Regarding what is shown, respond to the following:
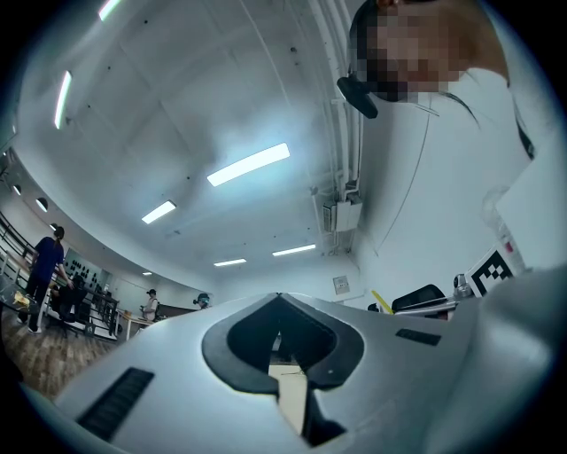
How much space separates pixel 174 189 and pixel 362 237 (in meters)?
4.893

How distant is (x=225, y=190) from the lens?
2804 millimetres

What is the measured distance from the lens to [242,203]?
3.071 metres

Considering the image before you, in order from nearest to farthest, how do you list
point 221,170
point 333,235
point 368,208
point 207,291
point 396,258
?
point 221,170
point 396,258
point 368,208
point 333,235
point 207,291

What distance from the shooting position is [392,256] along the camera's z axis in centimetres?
198.3

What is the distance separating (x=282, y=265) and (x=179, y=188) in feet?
13.680

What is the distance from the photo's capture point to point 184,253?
4321 millimetres

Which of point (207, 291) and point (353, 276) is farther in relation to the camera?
point (207, 291)

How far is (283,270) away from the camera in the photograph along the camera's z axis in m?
4.919

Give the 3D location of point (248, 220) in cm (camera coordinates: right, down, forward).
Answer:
(-92.7, -17.7, 352.6)

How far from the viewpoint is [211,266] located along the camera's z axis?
548.9 centimetres

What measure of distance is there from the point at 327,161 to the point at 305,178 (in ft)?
1.878

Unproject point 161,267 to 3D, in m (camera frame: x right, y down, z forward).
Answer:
(-3.882, 1.297, 3.314)

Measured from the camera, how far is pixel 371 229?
272.7 cm

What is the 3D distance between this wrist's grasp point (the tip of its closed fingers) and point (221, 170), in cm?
191.1

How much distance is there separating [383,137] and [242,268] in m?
5.970

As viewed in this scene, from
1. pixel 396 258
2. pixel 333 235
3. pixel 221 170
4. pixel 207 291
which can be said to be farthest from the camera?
pixel 207 291

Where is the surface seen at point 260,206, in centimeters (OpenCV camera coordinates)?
(-53.3, -50.3, 317.9)

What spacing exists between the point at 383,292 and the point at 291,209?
2.950 m

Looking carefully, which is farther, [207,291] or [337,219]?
[207,291]

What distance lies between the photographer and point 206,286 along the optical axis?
494.6cm

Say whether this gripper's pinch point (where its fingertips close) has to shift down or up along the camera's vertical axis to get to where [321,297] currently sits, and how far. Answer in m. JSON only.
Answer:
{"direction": "down", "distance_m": 2.291}

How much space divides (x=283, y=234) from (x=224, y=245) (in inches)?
80.87

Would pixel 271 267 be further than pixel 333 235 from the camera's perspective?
Yes

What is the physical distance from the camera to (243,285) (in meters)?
5.043

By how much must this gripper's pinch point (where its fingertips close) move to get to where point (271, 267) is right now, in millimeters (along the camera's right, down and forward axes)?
(-457, 1539, 5009)

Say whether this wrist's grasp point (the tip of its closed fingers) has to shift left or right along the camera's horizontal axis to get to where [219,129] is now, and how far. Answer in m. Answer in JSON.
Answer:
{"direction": "left", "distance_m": 1.100}
